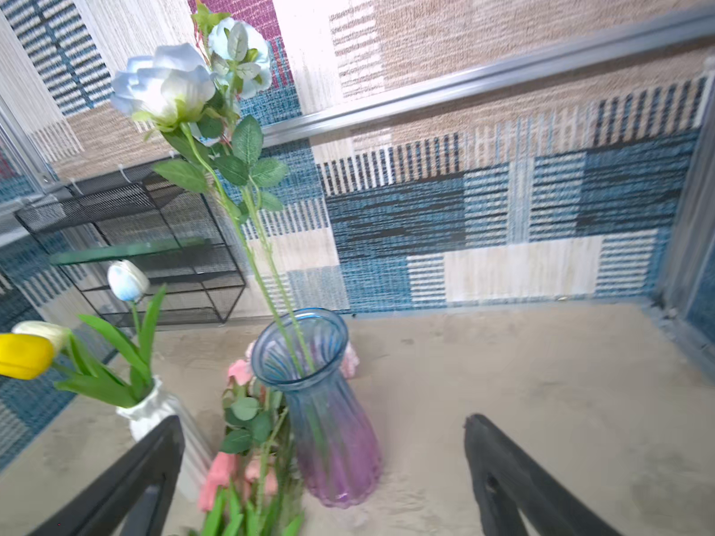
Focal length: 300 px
depth of the surface at x=427, y=199
Answer in meters. -> Roughly 0.574 meters from the viewpoint.
Is the surface at x=600, y=481 more in the foreground than the surface at x=562, y=512? -> No.
Check if the surface at x=466, y=234 is closer to camera than the surface at x=585, y=48. -> No.
